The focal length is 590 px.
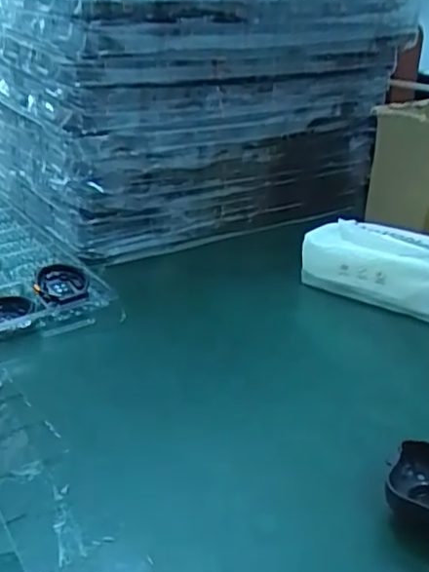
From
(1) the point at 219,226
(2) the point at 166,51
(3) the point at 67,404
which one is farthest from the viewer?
(1) the point at 219,226

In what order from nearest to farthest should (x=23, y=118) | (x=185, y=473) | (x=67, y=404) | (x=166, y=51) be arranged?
1. (x=185, y=473)
2. (x=67, y=404)
3. (x=166, y=51)
4. (x=23, y=118)

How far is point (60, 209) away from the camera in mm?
650

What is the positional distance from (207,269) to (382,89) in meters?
0.367

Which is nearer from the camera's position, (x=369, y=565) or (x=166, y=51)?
(x=369, y=565)

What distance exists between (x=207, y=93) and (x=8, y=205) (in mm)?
304

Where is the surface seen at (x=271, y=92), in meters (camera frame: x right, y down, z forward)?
(0.065, -0.222, 0.689)

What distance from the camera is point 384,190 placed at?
0.704 metres

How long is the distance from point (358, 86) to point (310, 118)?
0.086 meters

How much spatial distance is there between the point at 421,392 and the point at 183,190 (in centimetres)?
35.6

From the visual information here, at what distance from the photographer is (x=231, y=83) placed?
63.6 cm

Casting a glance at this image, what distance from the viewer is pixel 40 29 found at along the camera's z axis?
2.116 ft

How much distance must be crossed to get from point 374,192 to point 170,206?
247mm

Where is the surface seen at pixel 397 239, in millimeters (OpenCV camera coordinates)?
(177, -45, 579)

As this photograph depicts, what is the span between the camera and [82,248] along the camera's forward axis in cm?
63.0

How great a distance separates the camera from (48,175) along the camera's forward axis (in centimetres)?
64.8

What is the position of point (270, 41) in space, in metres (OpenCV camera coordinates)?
(0.060, -0.261, 0.644)

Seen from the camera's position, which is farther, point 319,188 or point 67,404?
point 319,188

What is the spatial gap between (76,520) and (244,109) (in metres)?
0.492

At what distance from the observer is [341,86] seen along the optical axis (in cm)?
74.7

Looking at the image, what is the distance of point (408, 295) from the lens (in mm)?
541

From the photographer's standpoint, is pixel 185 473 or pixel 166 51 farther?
pixel 166 51

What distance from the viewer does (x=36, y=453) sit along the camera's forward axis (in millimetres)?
370
